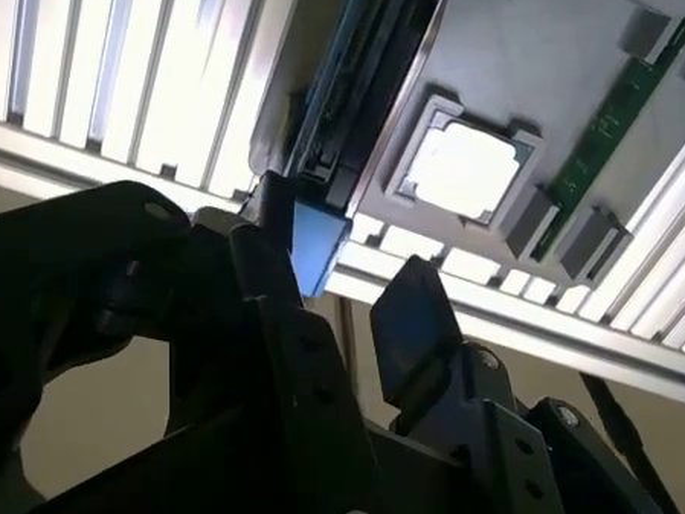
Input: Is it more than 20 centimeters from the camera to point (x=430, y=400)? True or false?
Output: False.
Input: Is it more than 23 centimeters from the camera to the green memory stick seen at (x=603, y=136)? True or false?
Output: True.
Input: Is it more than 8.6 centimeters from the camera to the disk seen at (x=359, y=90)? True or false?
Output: True.
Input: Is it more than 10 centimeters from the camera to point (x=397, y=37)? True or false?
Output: True.
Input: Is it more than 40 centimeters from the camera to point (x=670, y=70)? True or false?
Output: False.
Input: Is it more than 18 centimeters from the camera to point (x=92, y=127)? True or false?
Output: True.
